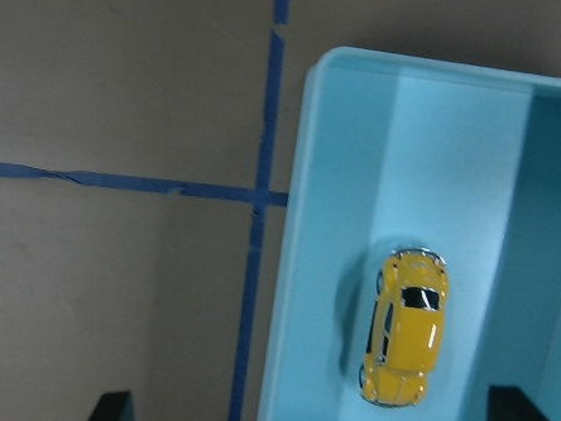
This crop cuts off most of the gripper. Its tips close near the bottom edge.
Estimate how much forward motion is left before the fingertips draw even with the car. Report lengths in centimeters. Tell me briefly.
Roughly 23.3 cm ahead of the tips.
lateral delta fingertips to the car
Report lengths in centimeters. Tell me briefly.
Should be 8.4 cm to the right.
